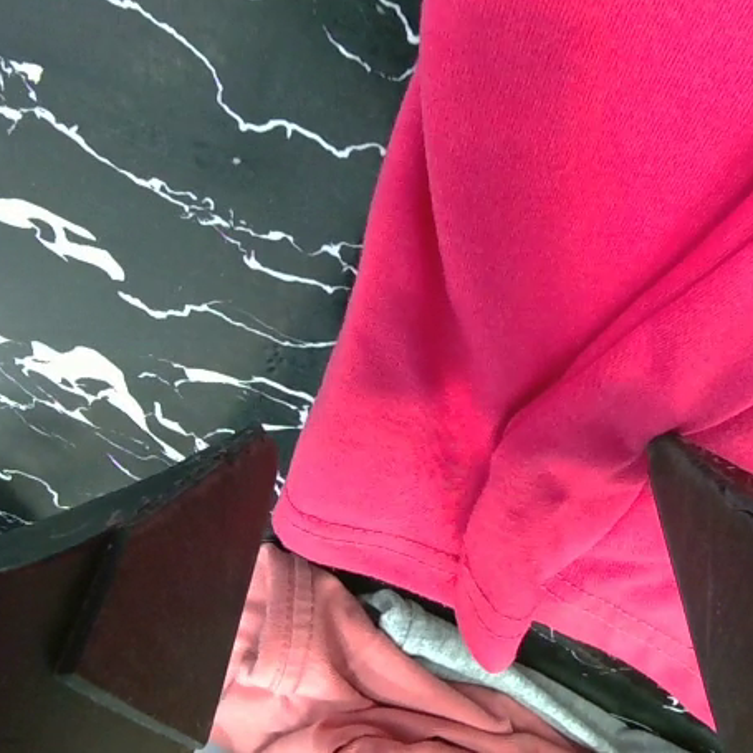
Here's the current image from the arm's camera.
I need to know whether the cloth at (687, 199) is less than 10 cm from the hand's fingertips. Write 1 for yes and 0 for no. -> 1
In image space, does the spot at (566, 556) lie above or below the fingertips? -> Below
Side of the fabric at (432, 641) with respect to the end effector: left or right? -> Left
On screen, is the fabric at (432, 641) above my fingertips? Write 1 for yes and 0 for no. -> 0
